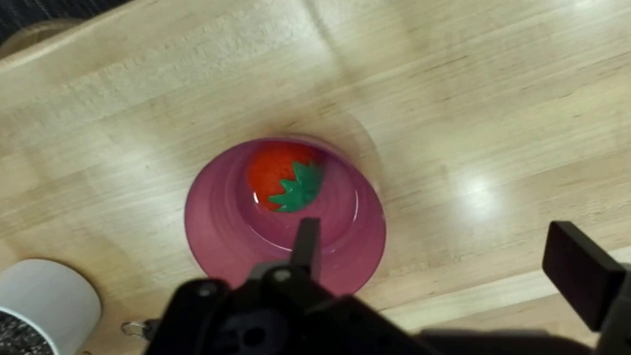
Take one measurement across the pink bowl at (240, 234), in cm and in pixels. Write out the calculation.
Actual span: about 12.0 cm
Edges: (185, 207), (384, 221)
Apparent span = sqrt((384 - 185)^2 + (221 - 207)^2) = 199 px
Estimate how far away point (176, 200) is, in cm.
28.6
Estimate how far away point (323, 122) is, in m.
0.260
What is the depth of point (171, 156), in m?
0.272
